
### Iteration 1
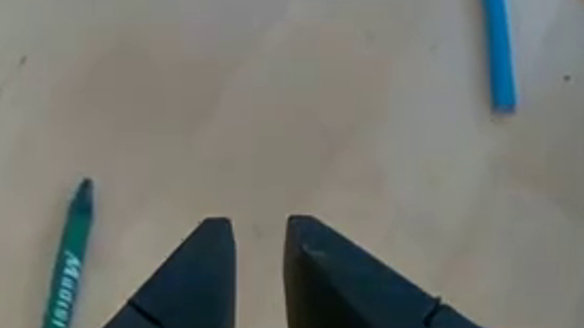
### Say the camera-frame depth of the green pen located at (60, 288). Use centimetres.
20.3 centimeters


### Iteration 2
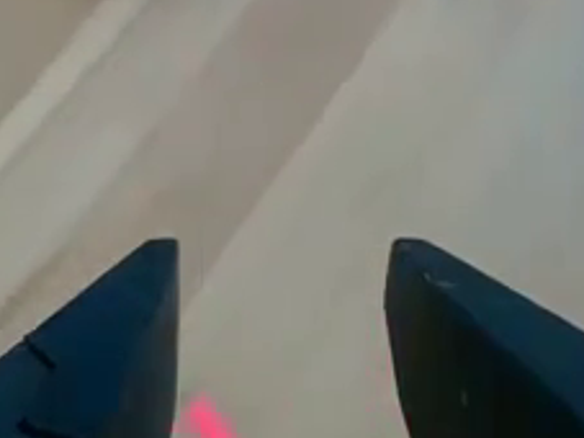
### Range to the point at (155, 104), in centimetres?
30.3 centimeters


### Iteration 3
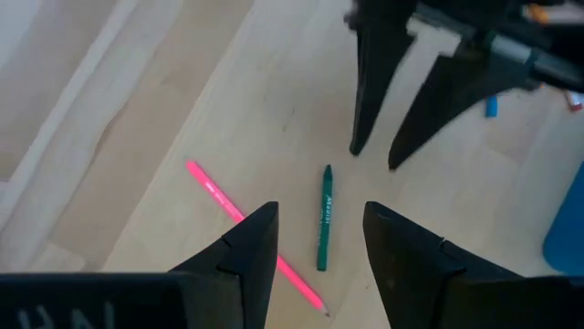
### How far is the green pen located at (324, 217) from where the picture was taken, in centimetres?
24.7 centimeters


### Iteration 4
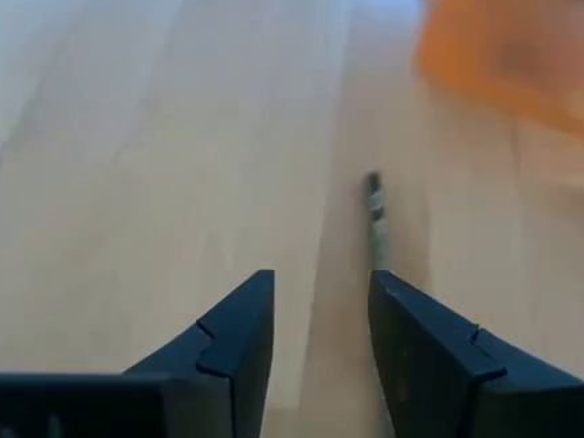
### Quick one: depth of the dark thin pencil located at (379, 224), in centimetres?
18.6 centimeters


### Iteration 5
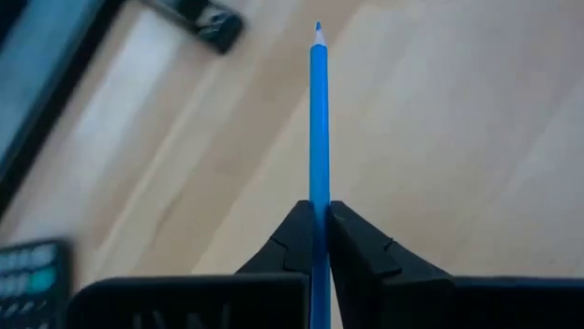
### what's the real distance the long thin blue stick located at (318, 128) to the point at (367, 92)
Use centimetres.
11.0 centimeters

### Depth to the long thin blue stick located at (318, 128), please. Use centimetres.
11.1 centimeters

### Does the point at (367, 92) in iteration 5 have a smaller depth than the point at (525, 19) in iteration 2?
yes

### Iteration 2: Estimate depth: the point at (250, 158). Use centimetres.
30.7 centimeters


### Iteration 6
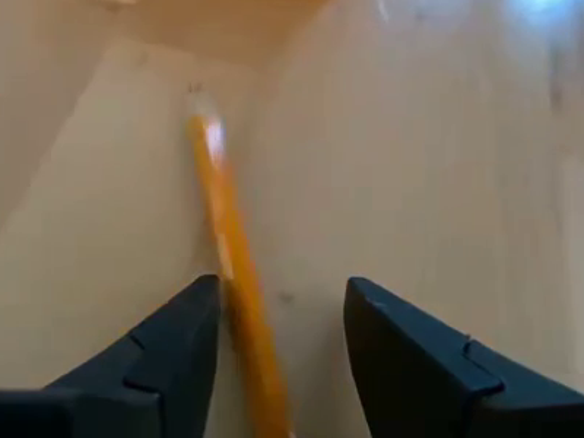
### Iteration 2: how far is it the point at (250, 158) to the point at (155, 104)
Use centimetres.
4.0 centimeters

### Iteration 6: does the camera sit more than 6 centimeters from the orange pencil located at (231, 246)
yes

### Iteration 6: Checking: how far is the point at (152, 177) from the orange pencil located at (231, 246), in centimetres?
2.9 centimeters

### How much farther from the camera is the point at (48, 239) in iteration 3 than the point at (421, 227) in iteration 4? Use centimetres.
3.5 centimeters

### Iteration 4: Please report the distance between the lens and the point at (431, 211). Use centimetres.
19.5 centimeters

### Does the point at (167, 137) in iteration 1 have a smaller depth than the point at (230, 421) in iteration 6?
no

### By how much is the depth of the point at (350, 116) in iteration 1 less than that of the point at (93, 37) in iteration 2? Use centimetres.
4.4 centimeters

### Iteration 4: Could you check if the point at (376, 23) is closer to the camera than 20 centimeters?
no

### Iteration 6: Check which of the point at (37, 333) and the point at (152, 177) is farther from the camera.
the point at (152, 177)

